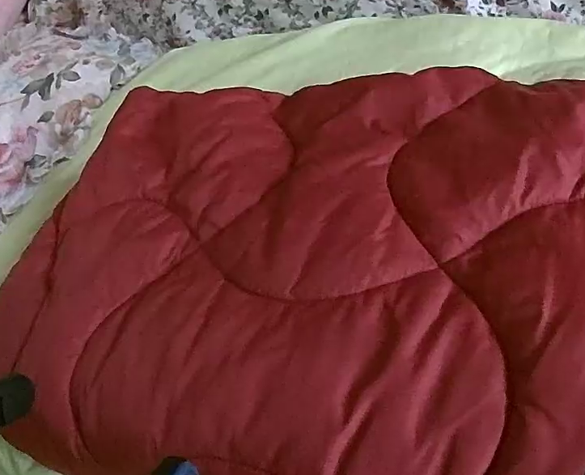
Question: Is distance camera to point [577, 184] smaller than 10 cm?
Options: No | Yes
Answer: No

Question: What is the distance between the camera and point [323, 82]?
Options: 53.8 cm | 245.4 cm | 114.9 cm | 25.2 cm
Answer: 53.8 cm

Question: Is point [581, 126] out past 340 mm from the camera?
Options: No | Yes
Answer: No

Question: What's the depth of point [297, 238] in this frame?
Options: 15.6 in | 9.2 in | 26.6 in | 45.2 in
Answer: 9.2 in

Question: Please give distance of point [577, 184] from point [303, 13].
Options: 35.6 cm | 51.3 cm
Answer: 51.3 cm

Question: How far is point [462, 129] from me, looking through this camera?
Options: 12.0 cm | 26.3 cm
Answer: 26.3 cm

